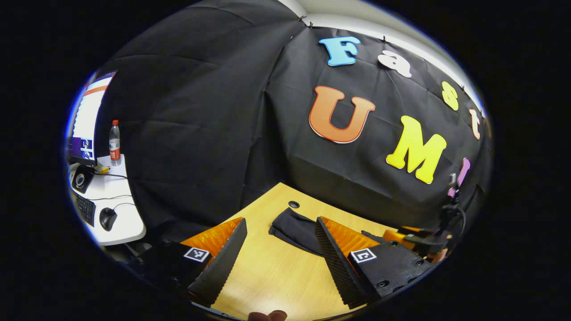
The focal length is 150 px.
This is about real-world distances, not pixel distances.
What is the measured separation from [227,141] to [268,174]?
303 mm

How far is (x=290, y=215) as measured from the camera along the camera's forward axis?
0.470 meters

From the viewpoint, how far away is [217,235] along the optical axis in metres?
0.096

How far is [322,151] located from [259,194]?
1.558 ft

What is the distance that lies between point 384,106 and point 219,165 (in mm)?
876

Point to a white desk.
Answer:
(117, 223)

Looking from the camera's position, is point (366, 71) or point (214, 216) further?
point (214, 216)

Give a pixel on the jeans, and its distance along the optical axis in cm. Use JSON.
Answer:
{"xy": [294, 228], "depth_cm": 40.7}

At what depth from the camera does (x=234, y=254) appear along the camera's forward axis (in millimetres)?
92

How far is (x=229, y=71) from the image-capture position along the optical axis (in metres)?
0.491

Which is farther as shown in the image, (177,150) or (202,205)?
(202,205)

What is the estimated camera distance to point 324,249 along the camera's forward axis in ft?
0.336

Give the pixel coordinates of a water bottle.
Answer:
(114, 143)

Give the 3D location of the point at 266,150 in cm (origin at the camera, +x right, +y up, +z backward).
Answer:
(-9.7, 7.9, -75.9)

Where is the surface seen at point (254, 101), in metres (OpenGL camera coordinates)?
(-0.156, 0.360, -0.654)

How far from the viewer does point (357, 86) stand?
1.741ft

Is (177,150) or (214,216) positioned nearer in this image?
(177,150)

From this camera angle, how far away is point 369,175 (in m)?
0.569

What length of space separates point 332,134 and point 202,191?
0.734 meters

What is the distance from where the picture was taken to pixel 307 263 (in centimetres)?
28.8
